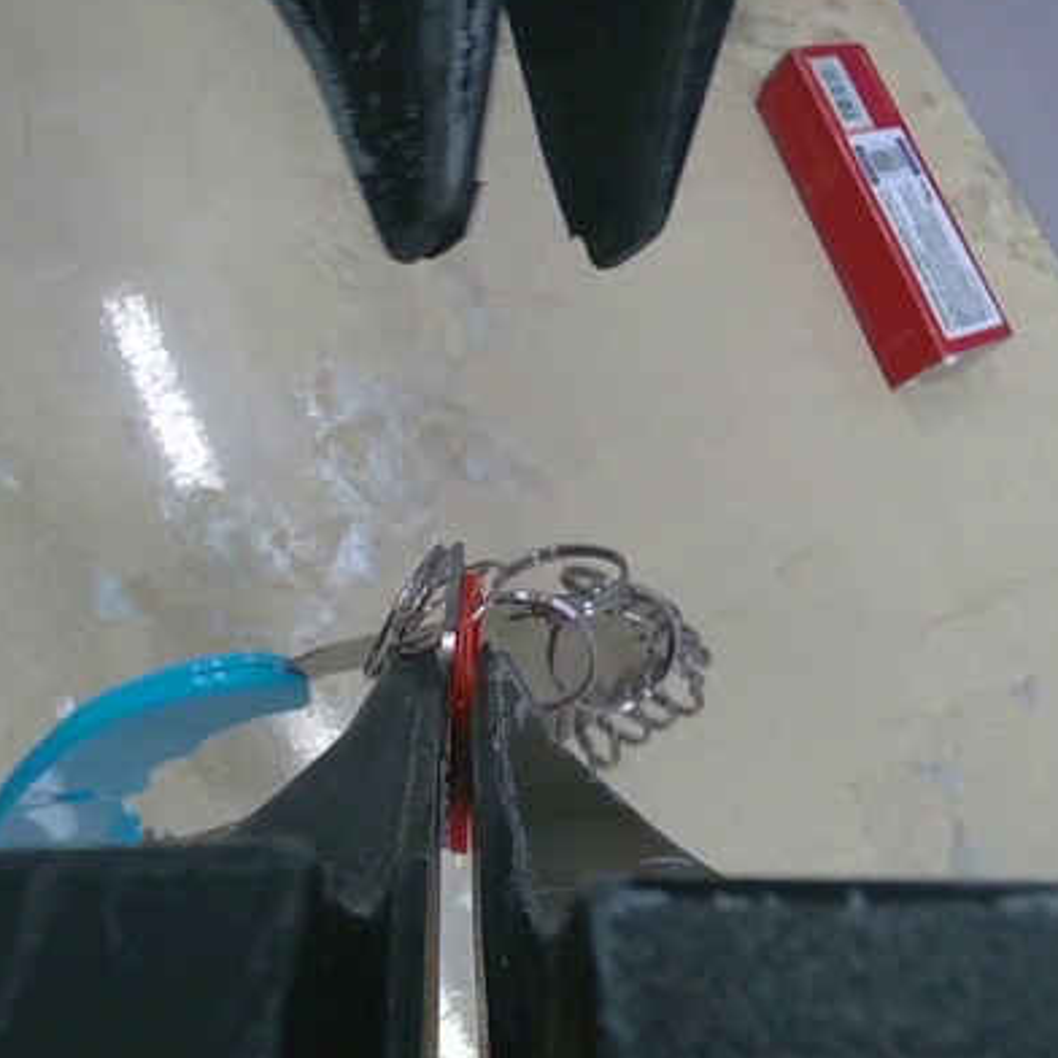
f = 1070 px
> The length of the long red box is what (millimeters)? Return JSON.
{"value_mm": 187}
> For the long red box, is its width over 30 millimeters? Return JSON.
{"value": true}
